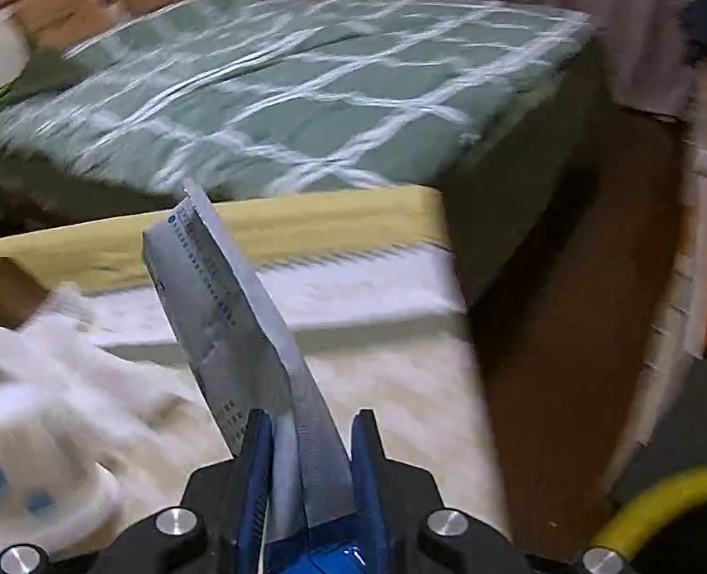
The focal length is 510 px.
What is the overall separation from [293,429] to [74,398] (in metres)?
0.221

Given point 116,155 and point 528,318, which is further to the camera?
point 528,318

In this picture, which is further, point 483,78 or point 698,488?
point 483,78

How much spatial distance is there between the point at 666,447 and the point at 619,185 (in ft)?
5.194

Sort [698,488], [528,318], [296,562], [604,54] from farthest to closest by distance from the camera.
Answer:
[604,54], [528,318], [698,488], [296,562]

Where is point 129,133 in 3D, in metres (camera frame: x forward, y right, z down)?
(1.025, -0.496, -0.350)

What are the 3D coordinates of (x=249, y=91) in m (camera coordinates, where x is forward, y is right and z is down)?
(1.151, -0.246, -0.477)

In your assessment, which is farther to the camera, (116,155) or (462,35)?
(462,35)

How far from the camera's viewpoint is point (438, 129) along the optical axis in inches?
34.34

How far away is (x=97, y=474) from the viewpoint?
0.662ft

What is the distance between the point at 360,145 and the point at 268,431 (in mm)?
758

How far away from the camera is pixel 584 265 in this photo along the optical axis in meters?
1.517

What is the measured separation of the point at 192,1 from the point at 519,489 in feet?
7.918

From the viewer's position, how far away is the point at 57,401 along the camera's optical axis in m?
0.196

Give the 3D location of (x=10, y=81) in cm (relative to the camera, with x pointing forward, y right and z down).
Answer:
(177.8, -152.7, -95.8)

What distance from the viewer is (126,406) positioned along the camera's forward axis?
266 mm

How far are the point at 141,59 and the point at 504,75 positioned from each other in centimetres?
132.1

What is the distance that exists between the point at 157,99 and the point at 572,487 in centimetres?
134.5

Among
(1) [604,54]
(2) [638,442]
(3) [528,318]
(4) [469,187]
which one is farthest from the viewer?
(1) [604,54]

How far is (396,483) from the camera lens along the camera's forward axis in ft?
0.301

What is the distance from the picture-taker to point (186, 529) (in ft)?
0.239

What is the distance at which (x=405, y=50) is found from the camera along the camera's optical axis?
1.309m

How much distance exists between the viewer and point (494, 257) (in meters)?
1.092
